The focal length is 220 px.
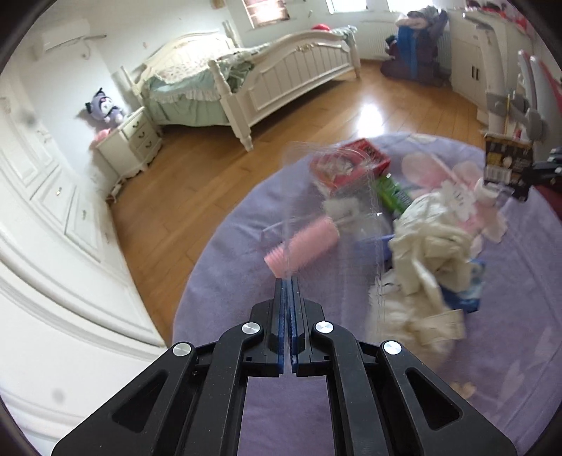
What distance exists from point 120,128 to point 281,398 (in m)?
2.45

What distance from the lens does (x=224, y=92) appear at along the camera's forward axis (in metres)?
1.08

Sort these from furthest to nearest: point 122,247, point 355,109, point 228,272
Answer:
point 355,109, point 122,247, point 228,272

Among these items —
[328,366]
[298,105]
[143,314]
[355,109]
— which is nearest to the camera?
[328,366]

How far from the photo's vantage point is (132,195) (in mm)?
1703

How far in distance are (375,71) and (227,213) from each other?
2.81 metres

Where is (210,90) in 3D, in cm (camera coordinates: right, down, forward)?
(-46.1, -92.5, 111.9)

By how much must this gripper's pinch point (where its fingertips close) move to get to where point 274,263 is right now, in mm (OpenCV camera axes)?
(-7, -7, 68)

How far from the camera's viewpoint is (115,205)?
173.0cm

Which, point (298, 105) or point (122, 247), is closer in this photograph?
point (122, 247)

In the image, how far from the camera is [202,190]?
1.34m

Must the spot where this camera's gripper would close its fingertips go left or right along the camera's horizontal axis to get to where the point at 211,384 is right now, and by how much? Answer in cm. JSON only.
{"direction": "left", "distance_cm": 2.1}

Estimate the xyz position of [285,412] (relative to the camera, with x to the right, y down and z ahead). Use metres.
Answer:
(0.003, 0.145, 0.132)

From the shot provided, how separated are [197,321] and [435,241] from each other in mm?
226

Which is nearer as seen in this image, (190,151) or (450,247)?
(450,247)

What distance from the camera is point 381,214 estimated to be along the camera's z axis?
219 mm

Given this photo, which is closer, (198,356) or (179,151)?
(198,356)

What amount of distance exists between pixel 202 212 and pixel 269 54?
1.23 meters

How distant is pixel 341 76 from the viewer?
2100mm

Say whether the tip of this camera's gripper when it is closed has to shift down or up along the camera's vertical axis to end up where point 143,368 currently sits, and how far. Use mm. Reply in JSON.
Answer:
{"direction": "down", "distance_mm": 376}

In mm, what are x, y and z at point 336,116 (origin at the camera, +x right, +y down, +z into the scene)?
(419, -909, 1469)

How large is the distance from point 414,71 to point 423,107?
0.84m

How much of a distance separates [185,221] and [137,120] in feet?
5.45

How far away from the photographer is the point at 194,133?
2.04 metres

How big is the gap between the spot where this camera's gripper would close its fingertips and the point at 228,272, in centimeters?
10.7

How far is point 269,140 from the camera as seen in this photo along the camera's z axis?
147.1 cm

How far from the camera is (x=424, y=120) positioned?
1226 millimetres
